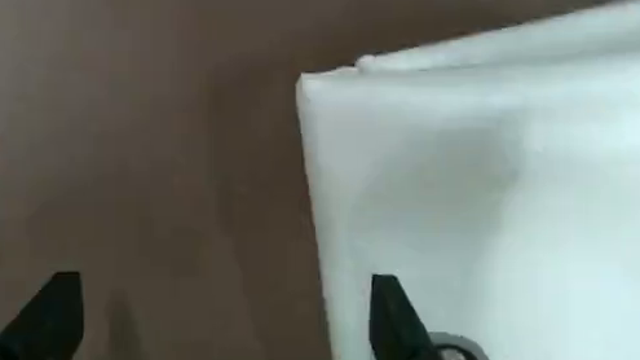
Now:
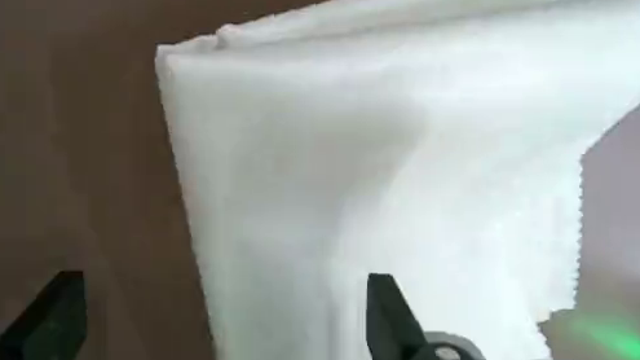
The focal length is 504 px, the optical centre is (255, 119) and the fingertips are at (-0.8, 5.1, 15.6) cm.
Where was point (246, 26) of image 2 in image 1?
[385, 58]
